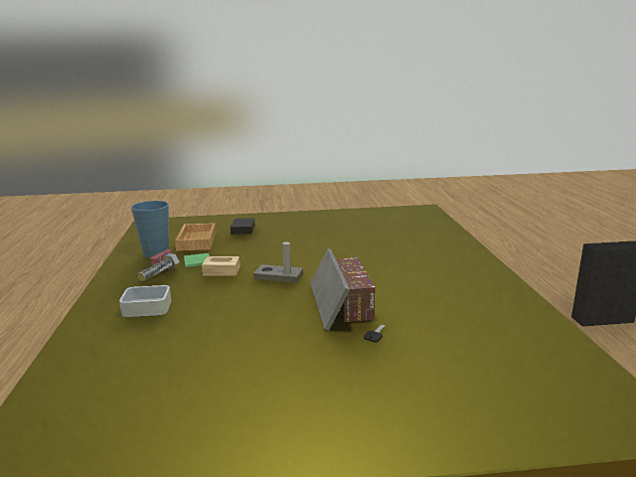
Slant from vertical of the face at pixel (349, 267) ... 90°
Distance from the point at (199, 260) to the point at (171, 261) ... 63 millimeters
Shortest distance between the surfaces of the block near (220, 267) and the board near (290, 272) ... 40 millimeters
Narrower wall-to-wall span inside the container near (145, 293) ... 56 millimeters
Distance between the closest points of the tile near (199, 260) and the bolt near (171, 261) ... 14 millimeters
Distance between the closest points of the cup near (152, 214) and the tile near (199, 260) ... 49 millimeters
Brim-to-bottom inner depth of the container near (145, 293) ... 24 millimeters
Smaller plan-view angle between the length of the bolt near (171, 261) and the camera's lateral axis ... 62°
